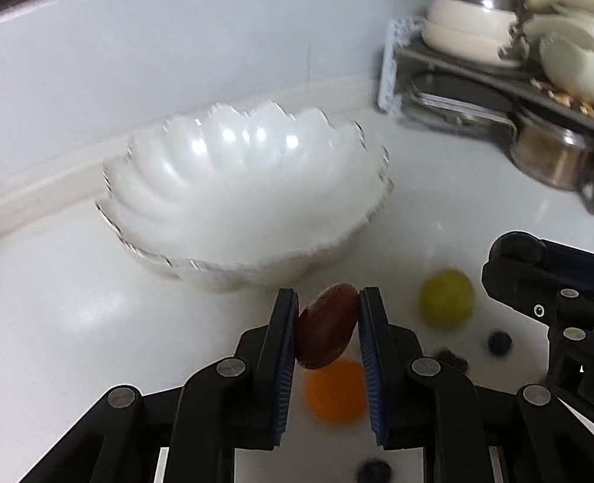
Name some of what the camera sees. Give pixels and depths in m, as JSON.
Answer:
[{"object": "reddish-brown fruit", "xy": [325, 325], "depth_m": 0.110}]

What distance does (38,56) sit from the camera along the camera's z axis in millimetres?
292

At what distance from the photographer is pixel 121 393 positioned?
7.0cm

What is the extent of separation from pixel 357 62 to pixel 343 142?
25.6cm

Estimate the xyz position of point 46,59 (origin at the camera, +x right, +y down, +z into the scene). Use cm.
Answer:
(-28.7, -19.1, 30.0)

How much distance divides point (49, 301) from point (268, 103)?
13.71 inches

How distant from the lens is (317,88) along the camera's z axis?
1.784 feet

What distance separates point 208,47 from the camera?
1.357 ft

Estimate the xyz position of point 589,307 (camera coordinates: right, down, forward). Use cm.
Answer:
(8.9, 2.3, 8.5)

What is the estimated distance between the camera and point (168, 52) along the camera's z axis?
15.18 inches

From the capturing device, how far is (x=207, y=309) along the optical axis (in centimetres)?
30.1

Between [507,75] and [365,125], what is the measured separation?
0.790ft

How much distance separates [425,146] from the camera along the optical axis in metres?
0.512

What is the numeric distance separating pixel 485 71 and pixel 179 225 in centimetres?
43.5

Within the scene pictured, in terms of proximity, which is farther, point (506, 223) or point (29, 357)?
point (506, 223)

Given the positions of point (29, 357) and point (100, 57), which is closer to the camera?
point (29, 357)

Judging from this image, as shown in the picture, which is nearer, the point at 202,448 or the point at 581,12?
the point at 202,448

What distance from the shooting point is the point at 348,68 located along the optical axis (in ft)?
1.852
